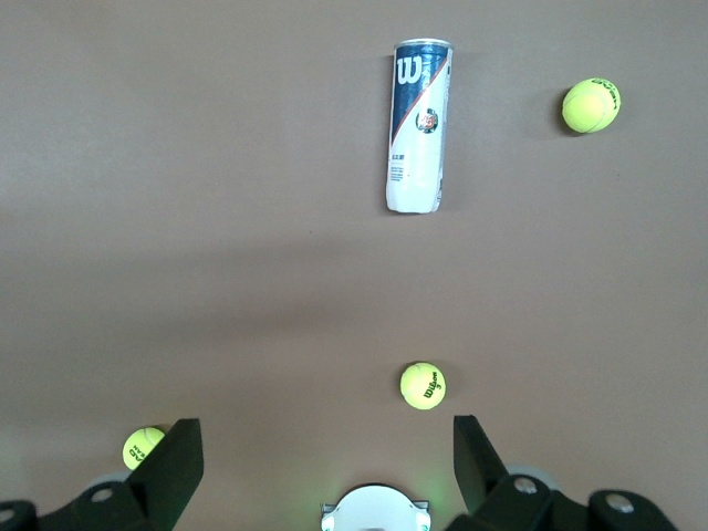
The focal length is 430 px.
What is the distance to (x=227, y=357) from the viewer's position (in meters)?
0.69

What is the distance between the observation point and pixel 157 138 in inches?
24.30

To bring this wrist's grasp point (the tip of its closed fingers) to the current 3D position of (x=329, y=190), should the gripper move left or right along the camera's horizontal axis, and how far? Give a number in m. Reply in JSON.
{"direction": "left", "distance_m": 0.029}

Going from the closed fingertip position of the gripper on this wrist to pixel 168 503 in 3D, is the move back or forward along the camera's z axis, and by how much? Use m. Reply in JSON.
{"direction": "back", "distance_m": 0.041}

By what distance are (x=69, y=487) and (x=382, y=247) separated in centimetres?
70.2

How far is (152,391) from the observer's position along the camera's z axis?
708mm

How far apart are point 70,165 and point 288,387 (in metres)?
0.47

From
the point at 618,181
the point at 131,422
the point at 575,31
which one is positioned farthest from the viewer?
the point at 131,422

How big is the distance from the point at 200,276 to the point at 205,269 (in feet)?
0.04

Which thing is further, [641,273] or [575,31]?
[641,273]

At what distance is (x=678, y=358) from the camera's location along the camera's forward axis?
66.8 cm

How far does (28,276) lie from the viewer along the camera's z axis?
0.67 meters

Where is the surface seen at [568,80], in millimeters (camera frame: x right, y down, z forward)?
(291, -257, 583)

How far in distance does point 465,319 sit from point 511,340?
0.08m

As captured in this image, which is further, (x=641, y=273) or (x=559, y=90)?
(x=641, y=273)

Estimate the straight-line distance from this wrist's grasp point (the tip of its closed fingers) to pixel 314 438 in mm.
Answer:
603

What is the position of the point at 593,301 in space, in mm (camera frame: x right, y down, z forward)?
(363, 52, 651)

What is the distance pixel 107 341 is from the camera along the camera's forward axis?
690 millimetres

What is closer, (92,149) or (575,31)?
(575,31)

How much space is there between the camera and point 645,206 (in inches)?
24.31

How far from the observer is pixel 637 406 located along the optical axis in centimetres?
68.8

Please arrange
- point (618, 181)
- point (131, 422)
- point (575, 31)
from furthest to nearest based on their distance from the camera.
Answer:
1. point (131, 422)
2. point (618, 181)
3. point (575, 31)

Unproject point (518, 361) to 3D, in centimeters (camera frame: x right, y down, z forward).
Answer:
(25.7, 14.9, 67.7)

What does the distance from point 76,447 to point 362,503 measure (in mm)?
503

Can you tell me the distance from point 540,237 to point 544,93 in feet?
0.66

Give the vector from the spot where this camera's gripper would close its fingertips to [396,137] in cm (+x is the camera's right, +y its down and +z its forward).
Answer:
(6.2, -22.6, 38.6)

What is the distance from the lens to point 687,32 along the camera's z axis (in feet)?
1.85
